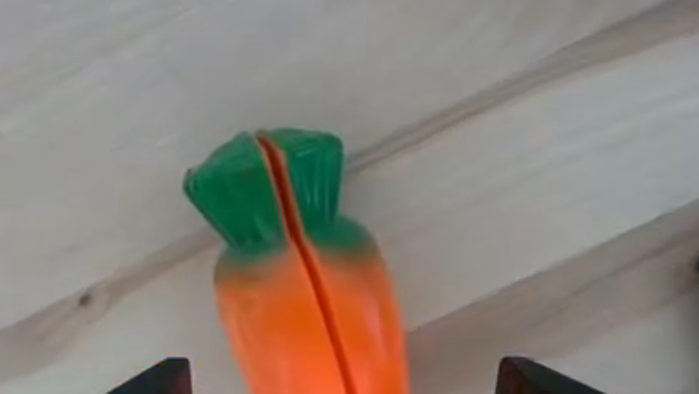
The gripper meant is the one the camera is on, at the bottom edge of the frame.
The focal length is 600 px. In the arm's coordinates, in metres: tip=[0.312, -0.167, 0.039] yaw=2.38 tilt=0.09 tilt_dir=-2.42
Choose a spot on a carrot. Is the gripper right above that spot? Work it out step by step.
Carrot: at (302, 280)
Going straight down, the gripper lands at: (346, 363)
Offset right in the image ≈ -0.008 m
Offset up in the image ≈ 0.017 m
Image right, in the arm's axes = (cos(yaw), sin(yaw)) = (cos(2.38), sin(2.38)) = (-0.724, 0.690)
Image up, in the arm's axes = (-sin(yaw), cos(yaw)) = (-0.690, -0.724)
Move = offset right × image right + offset up × image up = -0.008 × (-0.724, 0.690) + 0.017 × (-0.690, -0.724) = (-0.006, -0.018) m
New position = tip + move = (0.312, -0.167) + (-0.006, -0.018) = (0.306, -0.185) m
Length of the move = √((-0.006)² + (-0.018)²) = 0.019 m
Lined up (within 0.02 m)? 0.019 < 0.02, so yes
